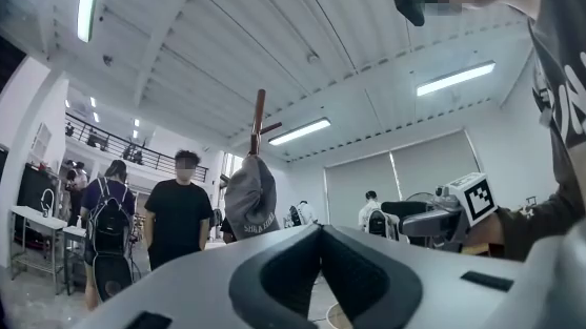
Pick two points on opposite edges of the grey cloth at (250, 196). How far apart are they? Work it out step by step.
Real span ≈ 12.9 cm
Opposite edges: (225, 199), (276, 194)
Span in the image = √((276 − 225)² + (199 − 194)²) = 51 px
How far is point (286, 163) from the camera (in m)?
4.523
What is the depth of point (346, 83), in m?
2.018
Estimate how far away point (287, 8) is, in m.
1.169
